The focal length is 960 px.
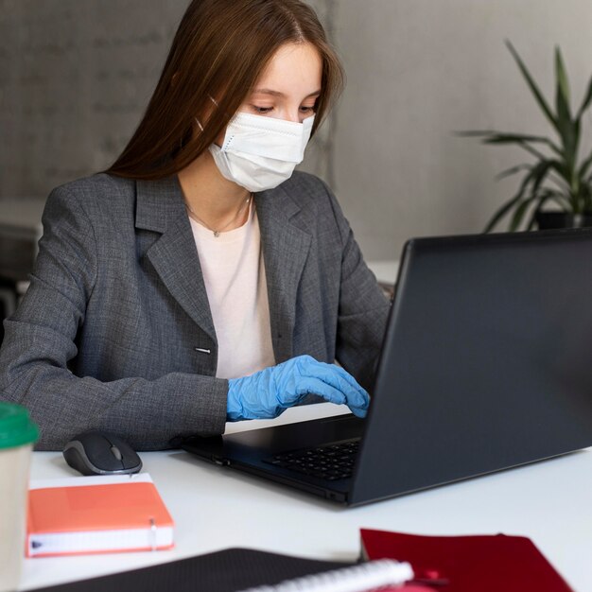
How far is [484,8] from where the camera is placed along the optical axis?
3004 millimetres

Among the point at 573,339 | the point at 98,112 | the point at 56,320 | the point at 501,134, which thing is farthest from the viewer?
the point at 98,112

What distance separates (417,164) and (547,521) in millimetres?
2483

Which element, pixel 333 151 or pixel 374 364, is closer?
pixel 374 364

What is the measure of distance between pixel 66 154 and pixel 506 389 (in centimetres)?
462

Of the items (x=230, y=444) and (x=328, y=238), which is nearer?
(x=230, y=444)

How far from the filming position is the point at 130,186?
151cm

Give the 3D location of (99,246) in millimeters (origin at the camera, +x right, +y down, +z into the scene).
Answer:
(-290, -73, 1416)

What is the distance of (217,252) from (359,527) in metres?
0.80

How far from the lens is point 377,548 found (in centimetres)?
77

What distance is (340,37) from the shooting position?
140 inches

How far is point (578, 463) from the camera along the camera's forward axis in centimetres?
113

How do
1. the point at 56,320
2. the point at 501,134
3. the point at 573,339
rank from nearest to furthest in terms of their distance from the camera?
the point at 573,339
the point at 56,320
the point at 501,134

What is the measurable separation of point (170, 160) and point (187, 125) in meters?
0.07

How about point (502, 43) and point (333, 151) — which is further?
point (333, 151)

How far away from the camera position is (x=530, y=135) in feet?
9.57

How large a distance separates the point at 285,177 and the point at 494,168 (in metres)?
1.64

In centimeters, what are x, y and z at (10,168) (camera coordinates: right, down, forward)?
(-169, -76, 570)

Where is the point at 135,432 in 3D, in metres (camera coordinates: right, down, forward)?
(-0.19, 0.16, 1.15)

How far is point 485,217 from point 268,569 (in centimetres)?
244

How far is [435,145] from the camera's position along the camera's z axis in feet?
10.6

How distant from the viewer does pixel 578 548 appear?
86 cm

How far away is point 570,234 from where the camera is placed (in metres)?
0.97
